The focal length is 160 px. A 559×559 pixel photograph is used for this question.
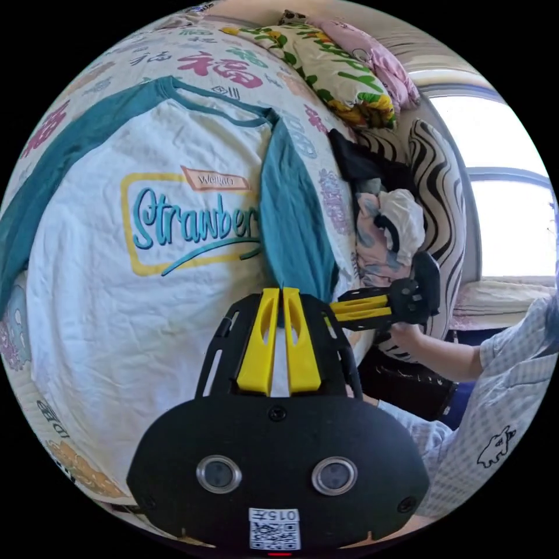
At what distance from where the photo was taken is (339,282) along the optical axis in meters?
0.343

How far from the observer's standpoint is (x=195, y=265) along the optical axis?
0.170 meters

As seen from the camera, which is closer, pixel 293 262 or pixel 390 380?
pixel 293 262

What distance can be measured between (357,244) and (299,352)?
1.519 feet

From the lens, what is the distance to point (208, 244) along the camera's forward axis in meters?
0.180

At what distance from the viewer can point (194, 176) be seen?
163 mm

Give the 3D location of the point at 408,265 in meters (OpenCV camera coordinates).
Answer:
(0.413, -0.064, 0.441)

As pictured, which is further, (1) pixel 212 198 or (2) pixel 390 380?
(2) pixel 390 380

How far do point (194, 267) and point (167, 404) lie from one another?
0.173 m

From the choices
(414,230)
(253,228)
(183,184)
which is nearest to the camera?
(183,184)

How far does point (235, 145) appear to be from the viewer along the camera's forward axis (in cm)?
19.7

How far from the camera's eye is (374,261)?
449 mm

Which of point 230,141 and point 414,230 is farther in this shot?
point 414,230

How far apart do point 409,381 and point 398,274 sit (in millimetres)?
471

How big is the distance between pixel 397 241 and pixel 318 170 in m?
0.293

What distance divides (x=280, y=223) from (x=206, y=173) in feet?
0.431

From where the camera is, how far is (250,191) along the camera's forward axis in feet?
0.713

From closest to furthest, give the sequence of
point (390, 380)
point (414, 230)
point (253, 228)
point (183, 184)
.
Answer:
point (183, 184) → point (253, 228) → point (414, 230) → point (390, 380)

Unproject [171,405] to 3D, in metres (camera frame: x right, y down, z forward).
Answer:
(-0.136, 0.147, 0.138)

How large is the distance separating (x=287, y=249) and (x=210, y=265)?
0.401 ft

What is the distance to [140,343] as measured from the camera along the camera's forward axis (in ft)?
0.413

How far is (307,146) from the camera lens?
0.315m

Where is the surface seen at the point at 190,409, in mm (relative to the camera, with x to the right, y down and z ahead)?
(-34, 45, 44)
